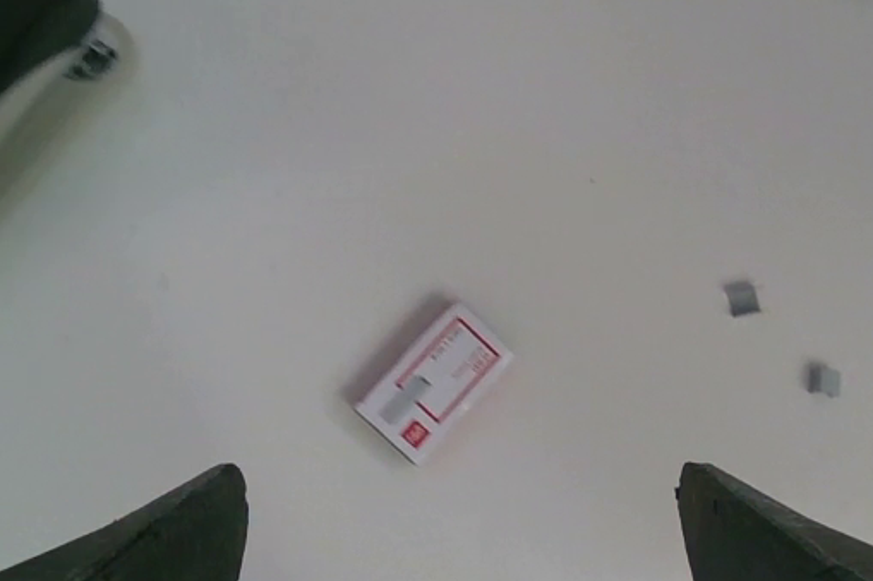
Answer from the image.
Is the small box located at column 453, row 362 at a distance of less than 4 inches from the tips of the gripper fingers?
no
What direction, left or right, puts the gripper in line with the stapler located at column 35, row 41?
Left, I think.
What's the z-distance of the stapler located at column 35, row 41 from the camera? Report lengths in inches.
Roughly 10.7 inches.
